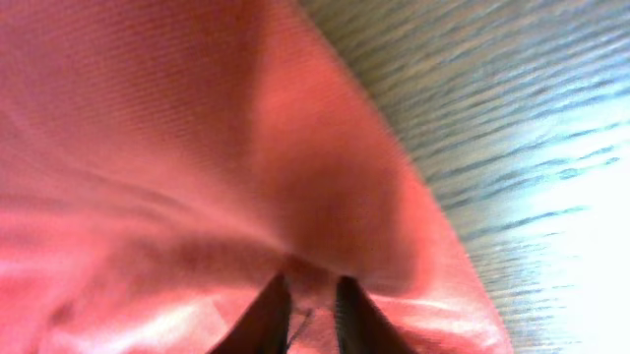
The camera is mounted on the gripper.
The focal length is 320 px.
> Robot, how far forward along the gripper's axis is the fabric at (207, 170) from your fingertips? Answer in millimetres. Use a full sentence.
The remaining forward travel before the fingers are even with the fabric is 9 millimeters.
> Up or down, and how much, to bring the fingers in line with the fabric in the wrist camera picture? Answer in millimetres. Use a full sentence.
In the end effector frame, the vertical misalignment between the approach axis and the fabric is 36 millimeters up.
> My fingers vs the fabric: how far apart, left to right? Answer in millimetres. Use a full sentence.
Lining my fingers up with the fabric takes a sideways move of 29 millimeters to the left.
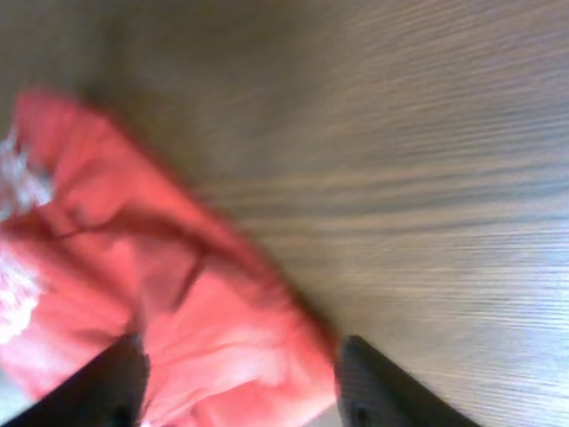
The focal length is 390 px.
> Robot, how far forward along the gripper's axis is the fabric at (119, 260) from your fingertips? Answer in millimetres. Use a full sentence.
The remaining forward travel before the fingers are even with the fabric is 99 millimeters.
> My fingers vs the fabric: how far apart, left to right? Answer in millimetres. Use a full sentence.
Lining my fingers up with the fabric takes a sideways move of 64 millimeters to the left.
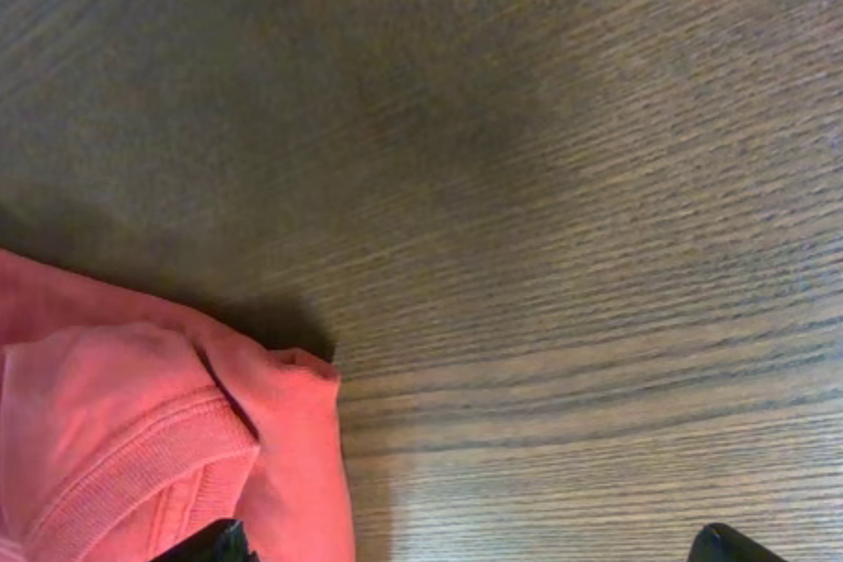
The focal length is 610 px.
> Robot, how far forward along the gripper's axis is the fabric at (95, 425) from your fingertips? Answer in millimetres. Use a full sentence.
The remaining forward travel before the fingers are even with the fabric is 77 millimeters.
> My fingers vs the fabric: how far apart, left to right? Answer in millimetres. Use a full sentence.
Lining my fingers up with the fabric takes a sideways move of 111 millimeters to the left.
